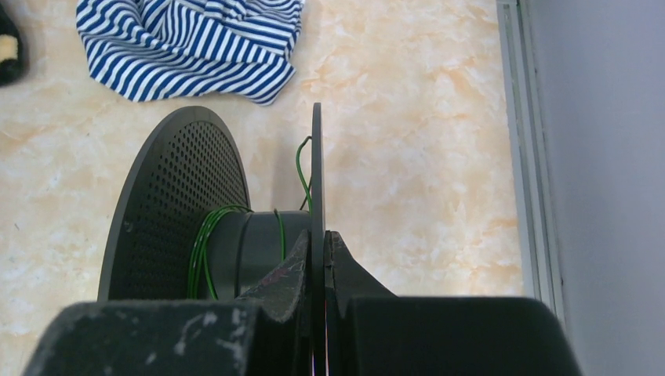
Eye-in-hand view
Pixel [329, 244] is how far from the camera?
Answer:
12.4 cm.
Between pixel [496, 59] and pixel [493, 215], what's the distance?
Answer:
19.4 cm.
Distance of pixel [416, 126] from the lens?
Answer:
39.0 cm.
From this vantage point, how far off is pixel [496, 59]?
Answer:
41.6 cm.
what is distance of pixel [347, 81] to the camera
Answer:
39.2 cm.
Can you tell me whether pixel [493, 215] or pixel [105, 292] is closer to the camera?
Answer:
Pixel [105, 292].
